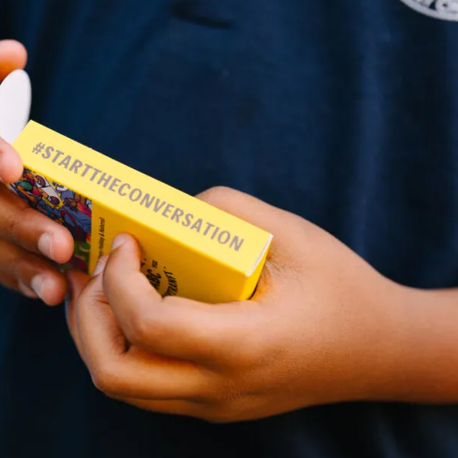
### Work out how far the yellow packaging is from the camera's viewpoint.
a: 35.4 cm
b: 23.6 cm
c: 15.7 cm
a

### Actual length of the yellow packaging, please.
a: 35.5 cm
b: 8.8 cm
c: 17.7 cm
b

